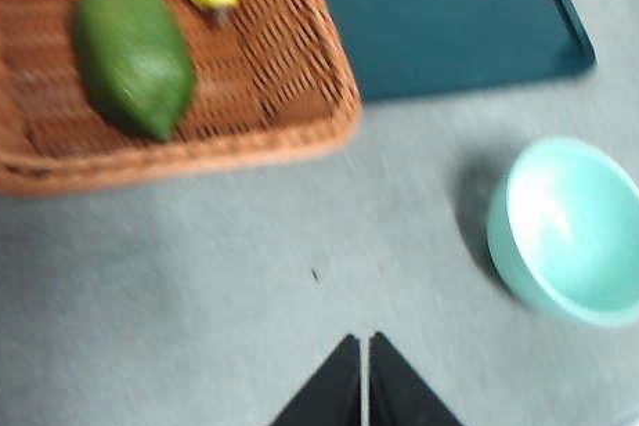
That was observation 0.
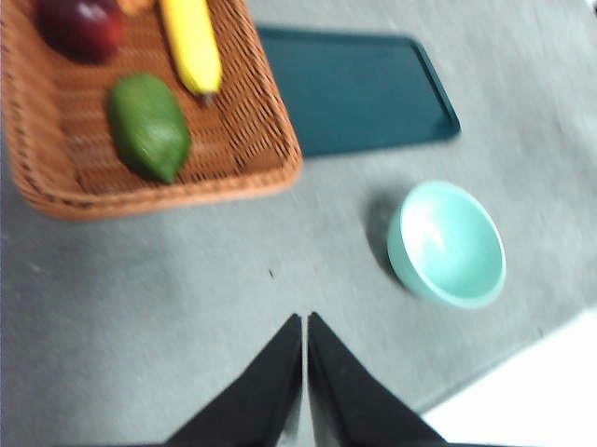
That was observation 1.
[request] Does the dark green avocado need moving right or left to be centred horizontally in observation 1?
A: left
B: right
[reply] B
